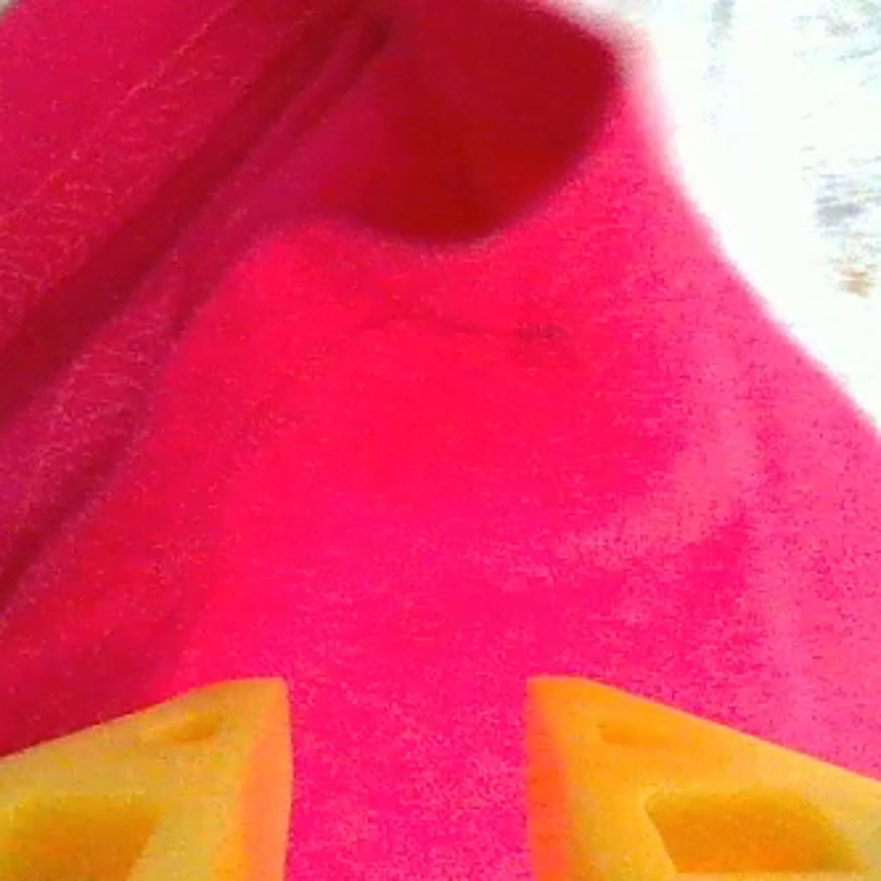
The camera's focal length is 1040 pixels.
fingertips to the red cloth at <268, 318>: 2 in
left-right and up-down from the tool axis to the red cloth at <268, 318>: left by 1 in, up by 1 in
